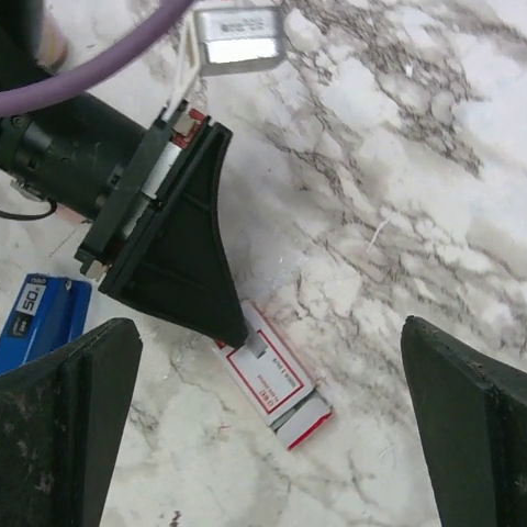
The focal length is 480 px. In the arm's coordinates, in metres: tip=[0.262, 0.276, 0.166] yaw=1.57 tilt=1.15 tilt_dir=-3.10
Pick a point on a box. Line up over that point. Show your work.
Box: at (279, 379)
Where the gripper would land: (299, 360)
Gap right in the picture ≈ -0.012 m
Gap up in the picture ≈ -0.011 m
Picture right, in the arm's axes = (cos(yaw), sin(yaw)) = (cos(1.57), sin(1.57)) = (0.001, 1.000)
Picture up, in the arm's axes = (-sin(yaw), cos(yaw)) = (-1.000, 0.001)
Move = gap right · picture right + gap up · picture up = -0.012 · (0.001, 1.000) + (-0.011) · (-1.000, 0.001) = (0.011, -0.012) m
Target = tip + move = (0.262, 0.276) + (0.011, -0.012) = (0.273, 0.264) m
Length of the move = √(0.011² + (-0.012)²) = 0.016 m
Lined up before the move (within 0.02 m)? 0.016 < 0.02, so yes
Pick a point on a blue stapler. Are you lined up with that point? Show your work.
Blue stapler: at (42, 324)
Where the gripper would land: (299, 360)
Gap right in the picture ≈ -0.151 m
Gap up in the picture ≈ 0.022 m
Picture right, in the arm's axes = (cos(yaw), sin(yaw)) = (cos(1.57), sin(1.57)) = (0.001, 1.000)
Picture up, in the arm's axes = (-sin(yaw), cos(yaw)) = (-1.000, 0.001)
Move = gap right · picture right + gap up · picture up = -0.151 · (0.001, 1.000) + 0.022 · (-1.000, 0.001) = (-0.022, -0.151) m
Target = tip + move = (0.262, 0.276) + (-0.022, -0.151) = (0.240, 0.125) m
Length of the move = √((-0.022)² + (-0.151)²) = 0.153 m
Lined up (within 0.02 m)? 0.153 ≥ 0.02, so no
